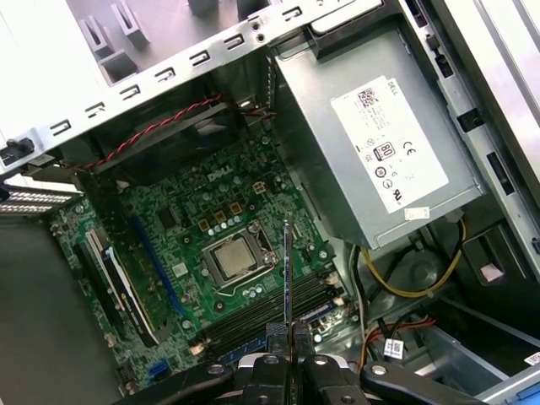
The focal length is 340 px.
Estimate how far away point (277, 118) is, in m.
0.303
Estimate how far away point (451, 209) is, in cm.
20.4
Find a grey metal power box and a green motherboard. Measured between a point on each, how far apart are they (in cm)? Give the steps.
Grey metal power box: pixel (385, 166), depth ≈ 20.4 cm
Green motherboard: pixel (194, 238), depth ≈ 34.3 cm
Gap across the image ≈ 15.8 cm
Depth gap = 34.3 - 20.4 = 13.9 cm
Total distance = sqrt(gap across the image^2 + depth gap^2) = sqrt(15.8^2 + 13.9^2) = 21.0 cm
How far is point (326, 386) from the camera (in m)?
0.094
